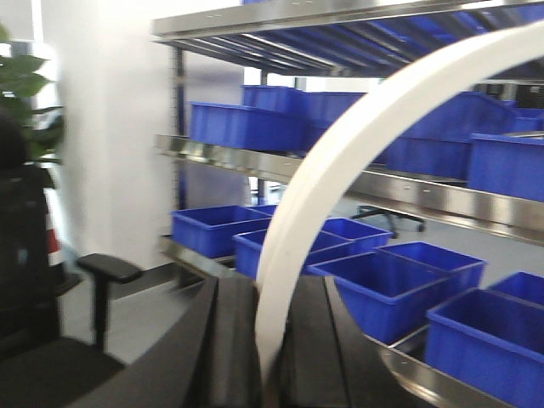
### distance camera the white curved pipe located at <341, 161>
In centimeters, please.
Approximately 8.7 centimeters

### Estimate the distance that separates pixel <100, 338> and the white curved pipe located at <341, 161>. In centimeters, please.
Approximately 143.0 centimeters

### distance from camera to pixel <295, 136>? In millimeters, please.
Approximately 1952 millimeters

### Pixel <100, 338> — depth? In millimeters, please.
Approximately 1329 millimeters

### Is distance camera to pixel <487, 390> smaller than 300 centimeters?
Yes

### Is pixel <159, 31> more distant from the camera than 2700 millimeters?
No

